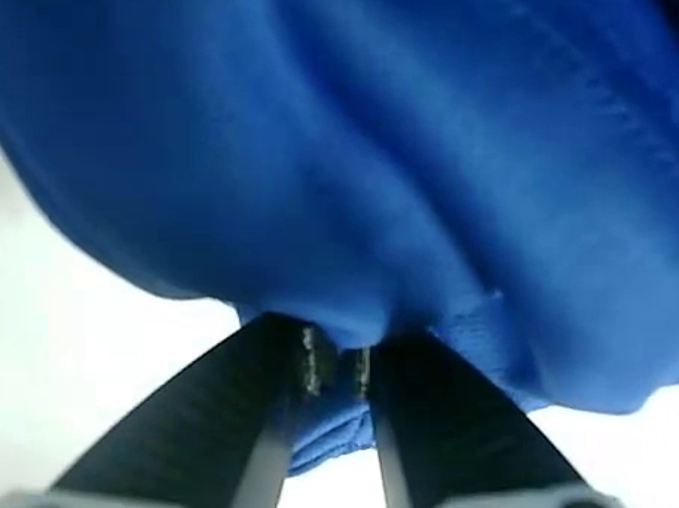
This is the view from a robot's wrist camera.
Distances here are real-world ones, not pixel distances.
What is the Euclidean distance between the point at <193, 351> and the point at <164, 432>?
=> The distance separating the point at <193, 351> and the point at <164, 432> is roughly 7.1 centimetres.
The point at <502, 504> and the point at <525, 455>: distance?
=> From the point at <502, 504> to the point at <525, 455> it is 1.4 centimetres.
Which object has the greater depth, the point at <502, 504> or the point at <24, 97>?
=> Of the pair the point at <502, 504> and the point at <24, 97>, the one farther out is the point at <24, 97>.
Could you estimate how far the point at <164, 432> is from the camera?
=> The distance from the camera to the point at <164, 432> comes out to 9.6 centimetres.
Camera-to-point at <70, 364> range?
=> The z-distance from the camera to the point at <70, 364> is 18.0 centimetres.
